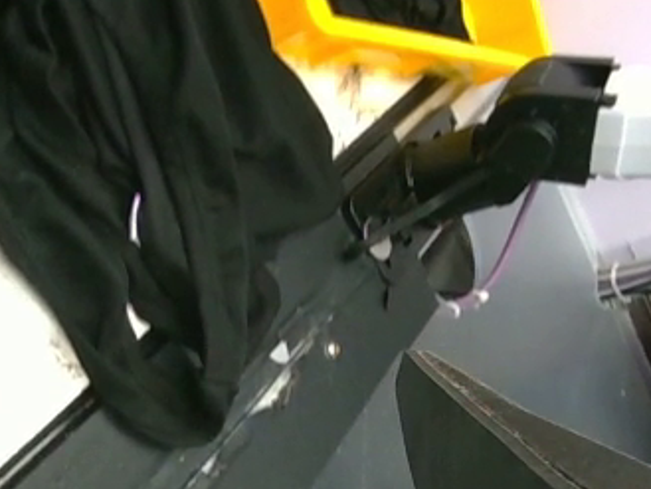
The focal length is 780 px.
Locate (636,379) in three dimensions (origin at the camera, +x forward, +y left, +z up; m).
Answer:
(0.912, -0.341, -0.150)

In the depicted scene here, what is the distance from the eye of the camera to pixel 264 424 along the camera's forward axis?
1.403 ft

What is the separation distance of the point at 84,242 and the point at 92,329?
41 mm

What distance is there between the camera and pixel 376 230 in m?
0.546

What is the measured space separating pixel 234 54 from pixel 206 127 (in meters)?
0.079

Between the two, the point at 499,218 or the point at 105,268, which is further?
the point at 499,218

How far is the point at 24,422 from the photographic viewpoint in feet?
1.027

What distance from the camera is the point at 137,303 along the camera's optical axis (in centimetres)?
36.9

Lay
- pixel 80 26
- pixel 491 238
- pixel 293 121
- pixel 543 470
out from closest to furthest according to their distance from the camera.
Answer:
pixel 543 470 → pixel 80 26 → pixel 293 121 → pixel 491 238

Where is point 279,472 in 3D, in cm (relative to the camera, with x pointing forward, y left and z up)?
(42.9, 2.6, -12.7)

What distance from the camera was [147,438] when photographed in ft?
1.190

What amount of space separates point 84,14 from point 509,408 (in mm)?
288

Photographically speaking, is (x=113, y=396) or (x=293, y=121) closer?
(x=113, y=396)

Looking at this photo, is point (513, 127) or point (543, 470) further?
point (513, 127)

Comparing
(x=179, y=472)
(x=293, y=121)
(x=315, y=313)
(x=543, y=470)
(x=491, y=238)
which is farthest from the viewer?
(x=491, y=238)

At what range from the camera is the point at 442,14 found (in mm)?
661

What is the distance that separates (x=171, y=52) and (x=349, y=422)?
0.829ft

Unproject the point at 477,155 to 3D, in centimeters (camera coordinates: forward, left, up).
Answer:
(54.4, -10.1, 6.0)

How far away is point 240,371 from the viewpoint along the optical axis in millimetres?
380

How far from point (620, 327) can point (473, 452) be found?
85.2 centimetres

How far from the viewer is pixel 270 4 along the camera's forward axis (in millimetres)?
474

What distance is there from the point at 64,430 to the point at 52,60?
0.162 meters

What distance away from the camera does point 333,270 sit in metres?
0.513
